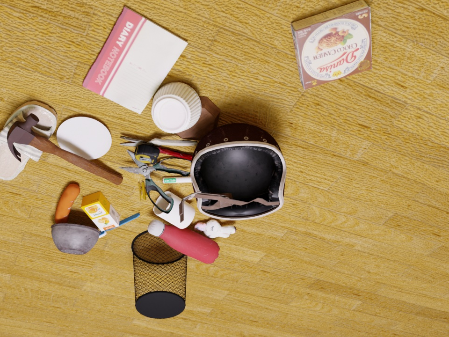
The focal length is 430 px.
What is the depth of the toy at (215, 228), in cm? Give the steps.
Opposite edges: (197, 223), (230, 235)
Physical span parallel to the image plane ≈ 10.6 cm
Apparent span = sqrt((230 - 197)^2 + (235 - 223)^2) = 35 px
Distance = focal length * physical span / apparent span = 430 * 10.6 / 35 = 130.2 cm
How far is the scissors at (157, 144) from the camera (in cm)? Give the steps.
Opposite edges: (120, 143), (192, 157)
Physical span parallel to the image plane ≈ 18.3 cm
Apparent span = sqrt((192 - 120)^2 + (157 - 143)^2) = 73 px
Distance = focal length * physical span / apparent span = 430 * 18.3 / 73 = 107.8 cm
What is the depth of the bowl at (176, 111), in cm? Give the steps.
Opposite edges: (176, 82), (176, 133)
Physical span parallel to the image plane ≈ 11.5 cm
Apparent span = 133 - 82 = 51 px
Distance = focal length * physical span / apparent span = 430 * 11.5 / 51 = 97.0 cm
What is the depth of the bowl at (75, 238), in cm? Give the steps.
Opposite edges: (51, 233), (98, 238)
Physical span parallel to the image plane ≈ 13.9 cm
Apparent span = sqrt((98 - 51)^2 + (238 - 233)^2) = 47 px
Distance = focal length * physical span / apparent span = 430 * 13.9 / 47 = 127.2 cm
